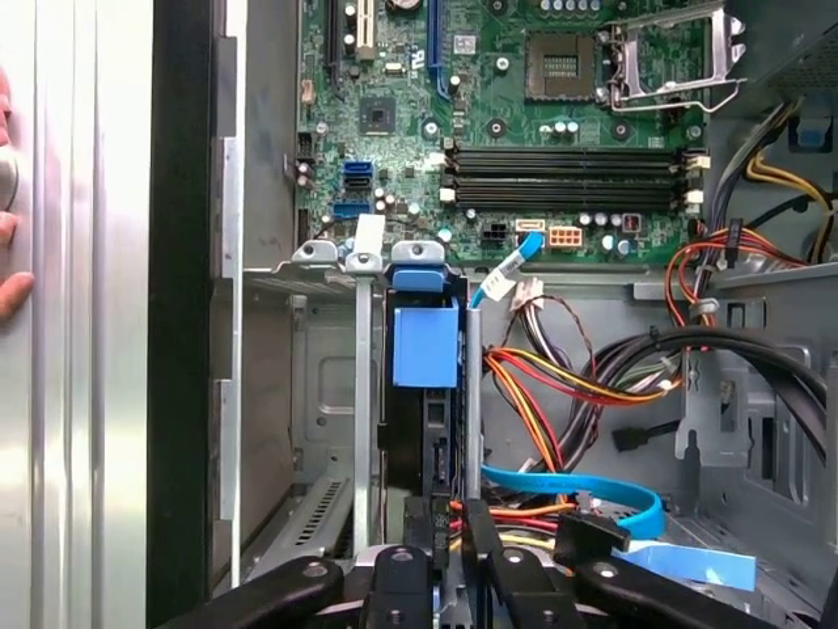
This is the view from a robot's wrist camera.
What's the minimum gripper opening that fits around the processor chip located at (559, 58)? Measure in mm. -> 40 mm
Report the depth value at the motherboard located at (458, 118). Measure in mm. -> 310 mm
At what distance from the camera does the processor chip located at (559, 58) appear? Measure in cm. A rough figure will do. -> 31 cm
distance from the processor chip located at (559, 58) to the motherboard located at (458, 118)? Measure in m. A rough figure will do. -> 0.07 m
